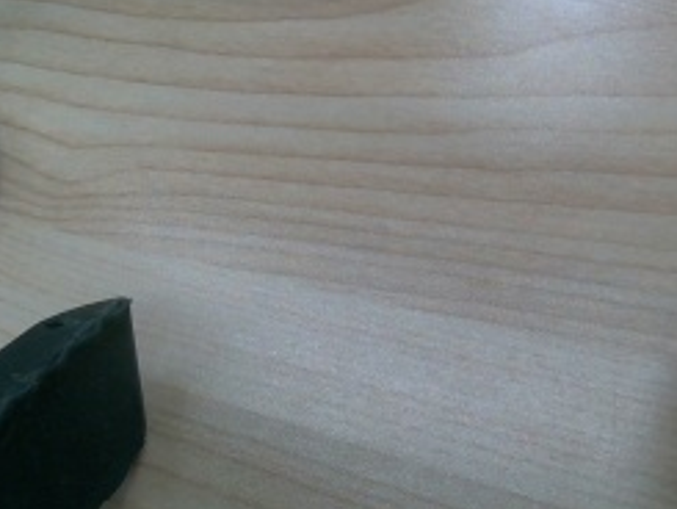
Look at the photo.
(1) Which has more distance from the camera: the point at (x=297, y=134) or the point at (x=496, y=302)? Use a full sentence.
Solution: Of the two, the point at (x=496, y=302) and the point at (x=297, y=134), the farther is the point at (x=297, y=134).
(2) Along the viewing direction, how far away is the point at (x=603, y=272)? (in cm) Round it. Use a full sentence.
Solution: The range from the camera to the point at (x=603, y=272) is 10 cm.
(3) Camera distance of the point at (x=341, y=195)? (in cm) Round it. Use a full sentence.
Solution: Measured from the camera, the point at (x=341, y=195) is 12 cm away.
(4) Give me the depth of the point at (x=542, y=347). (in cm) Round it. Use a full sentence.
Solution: The point at (x=542, y=347) lies at roughly 10 cm from the camera.
